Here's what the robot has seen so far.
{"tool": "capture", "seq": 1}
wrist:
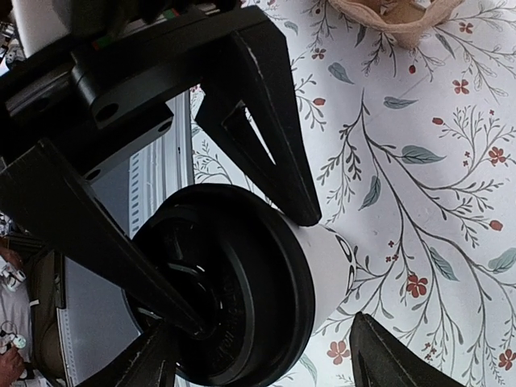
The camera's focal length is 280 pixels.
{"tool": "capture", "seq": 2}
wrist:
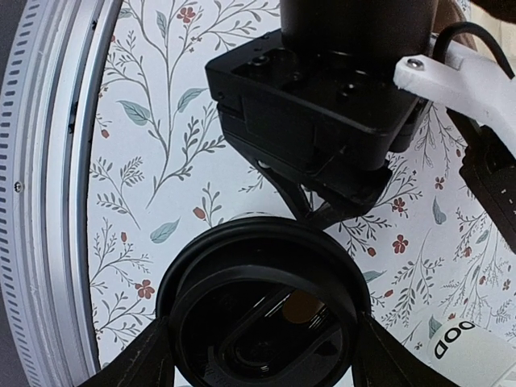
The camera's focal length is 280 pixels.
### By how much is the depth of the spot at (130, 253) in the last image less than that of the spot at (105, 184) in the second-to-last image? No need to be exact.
219 mm

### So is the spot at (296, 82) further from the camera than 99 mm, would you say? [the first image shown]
yes

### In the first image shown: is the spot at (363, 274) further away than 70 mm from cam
yes

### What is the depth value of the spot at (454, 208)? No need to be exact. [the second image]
approx. 219 mm

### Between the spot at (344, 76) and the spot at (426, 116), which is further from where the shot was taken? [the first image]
the spot at (344, 76)

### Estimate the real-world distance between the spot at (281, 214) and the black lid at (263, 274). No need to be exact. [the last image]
approx. 132 mm

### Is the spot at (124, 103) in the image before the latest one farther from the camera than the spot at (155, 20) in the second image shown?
no

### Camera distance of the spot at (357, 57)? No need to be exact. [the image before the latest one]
approx. 210 mm

